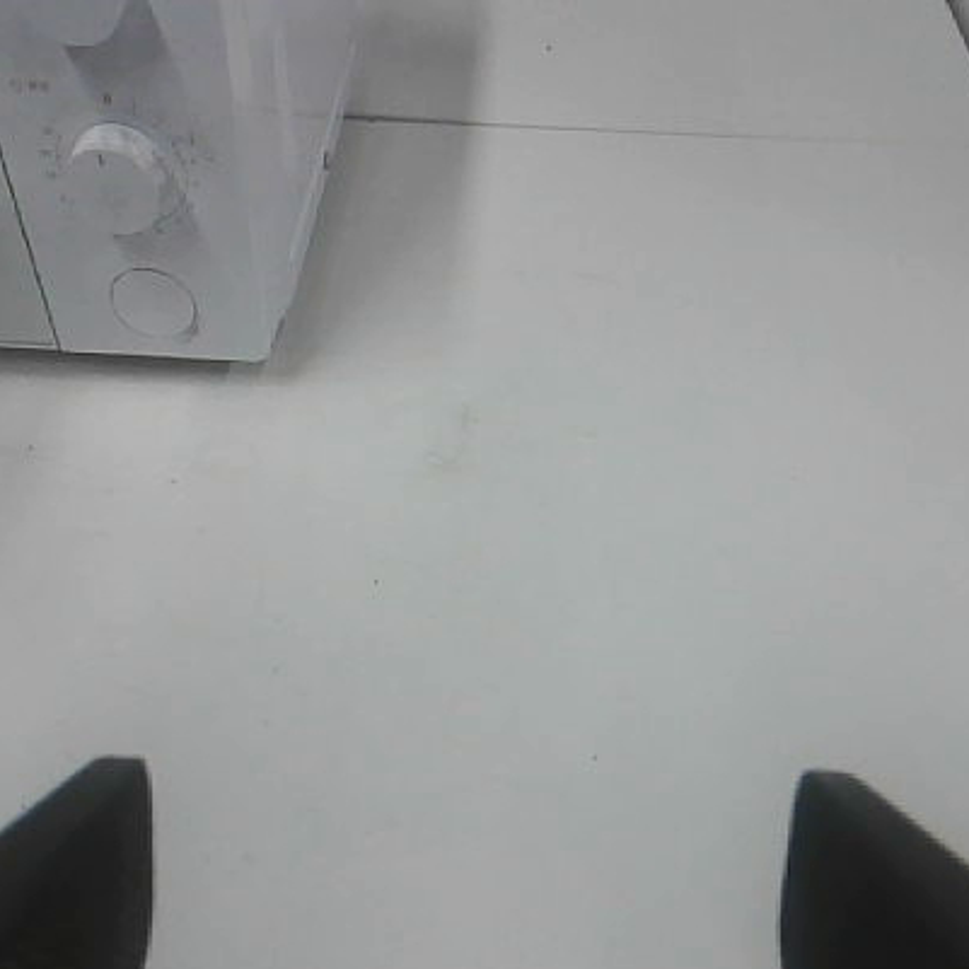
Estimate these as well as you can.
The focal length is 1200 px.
Hand cam up/down from the gripper axis for the microwave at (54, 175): up
the microwave forward offset from fingertips along the approach axis: 38.6 centimeters
L/R offset from the fingertips to the microwave: left: 15.5 centimeters
